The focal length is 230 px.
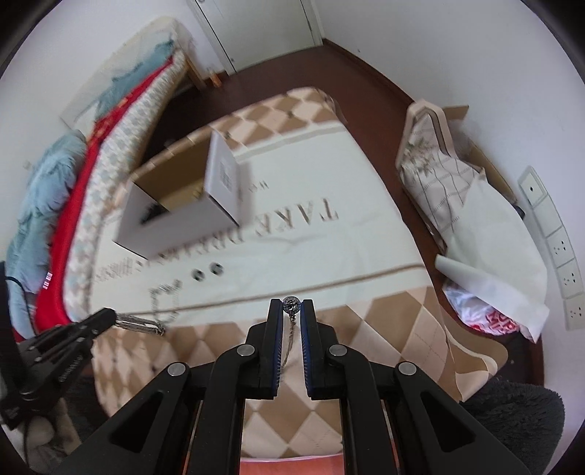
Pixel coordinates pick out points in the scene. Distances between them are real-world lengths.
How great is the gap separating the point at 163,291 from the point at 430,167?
0.660 meters

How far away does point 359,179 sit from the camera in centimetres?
26.0

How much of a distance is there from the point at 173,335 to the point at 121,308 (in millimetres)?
144

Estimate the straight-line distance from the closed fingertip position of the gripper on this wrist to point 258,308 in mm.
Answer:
113

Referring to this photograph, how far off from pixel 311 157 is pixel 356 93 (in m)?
1.088

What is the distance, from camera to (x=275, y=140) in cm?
32.7

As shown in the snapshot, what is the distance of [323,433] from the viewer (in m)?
0.164

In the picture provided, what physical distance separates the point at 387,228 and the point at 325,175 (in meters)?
0.104

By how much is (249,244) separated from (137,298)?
0.210m

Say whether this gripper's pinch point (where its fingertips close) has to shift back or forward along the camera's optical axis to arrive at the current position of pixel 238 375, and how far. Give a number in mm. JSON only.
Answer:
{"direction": "back", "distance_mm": 66}

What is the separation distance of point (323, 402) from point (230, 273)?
0.574 ft

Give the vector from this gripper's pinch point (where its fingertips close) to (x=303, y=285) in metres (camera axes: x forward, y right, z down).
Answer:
(0.100, 0.011, 0.001)

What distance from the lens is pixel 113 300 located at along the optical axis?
1.000 feet

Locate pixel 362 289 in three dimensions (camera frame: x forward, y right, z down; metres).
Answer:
(0.211, 0.070, 0.040)

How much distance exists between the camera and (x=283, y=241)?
254mm

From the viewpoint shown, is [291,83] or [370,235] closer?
[370,235]

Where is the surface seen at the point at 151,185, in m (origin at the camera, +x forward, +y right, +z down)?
(0.321, -0.239, -0.109)

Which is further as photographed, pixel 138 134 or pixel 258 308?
pixel 138 134

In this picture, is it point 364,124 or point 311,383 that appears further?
point 364,124

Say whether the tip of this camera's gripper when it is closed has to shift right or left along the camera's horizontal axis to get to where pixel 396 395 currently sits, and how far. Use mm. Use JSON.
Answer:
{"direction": "right", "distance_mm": 33}

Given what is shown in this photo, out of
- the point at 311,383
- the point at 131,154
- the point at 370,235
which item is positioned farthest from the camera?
the point at 131,154

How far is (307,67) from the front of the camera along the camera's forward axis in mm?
1274

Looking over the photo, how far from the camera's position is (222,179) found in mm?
257

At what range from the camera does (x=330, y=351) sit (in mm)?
76

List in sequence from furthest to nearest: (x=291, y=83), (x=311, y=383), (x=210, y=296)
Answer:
(x=291, y=83), (x=210, y=296), (x=311, y=383)

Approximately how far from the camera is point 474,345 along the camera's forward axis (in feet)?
0.654

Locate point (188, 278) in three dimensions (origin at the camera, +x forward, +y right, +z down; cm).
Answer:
(27.3, -13.5, 4.0)
